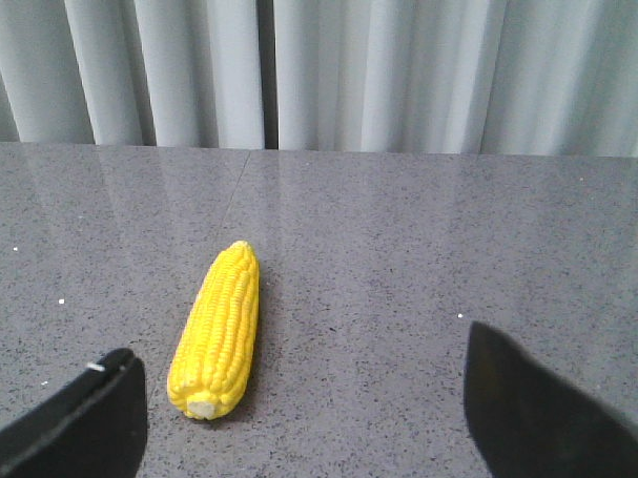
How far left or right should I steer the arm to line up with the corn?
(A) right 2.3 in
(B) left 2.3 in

B

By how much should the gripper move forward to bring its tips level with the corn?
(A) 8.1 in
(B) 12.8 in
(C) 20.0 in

A

